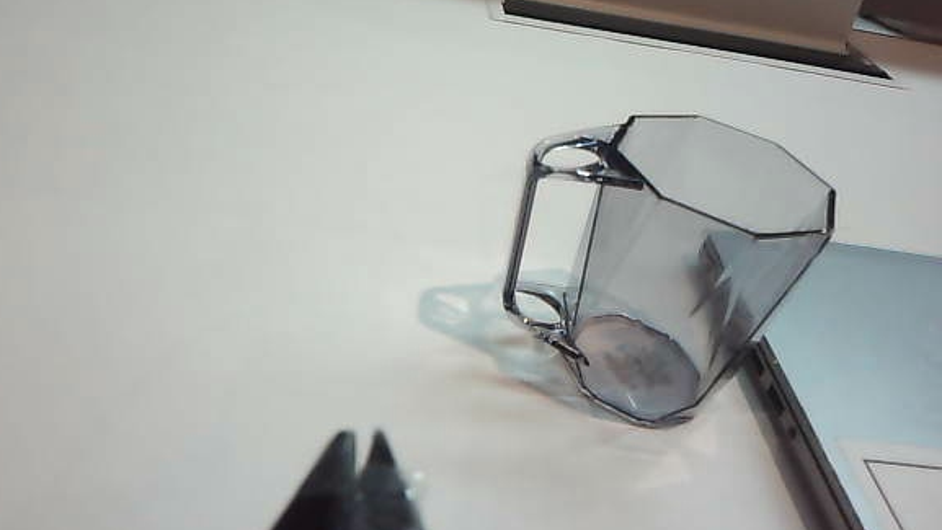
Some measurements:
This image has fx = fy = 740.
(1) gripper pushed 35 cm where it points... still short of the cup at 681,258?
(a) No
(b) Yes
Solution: a
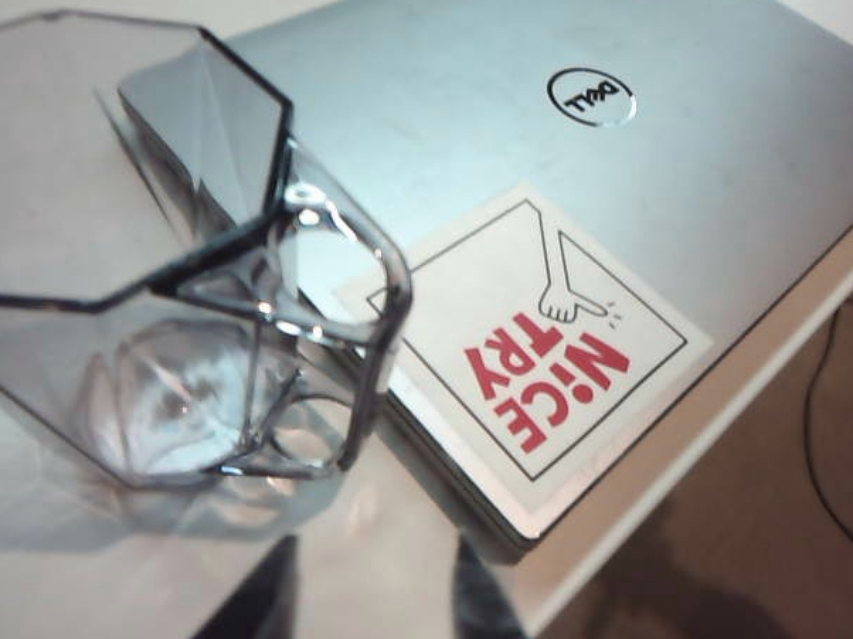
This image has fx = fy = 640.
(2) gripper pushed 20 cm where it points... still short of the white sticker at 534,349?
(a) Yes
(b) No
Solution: b
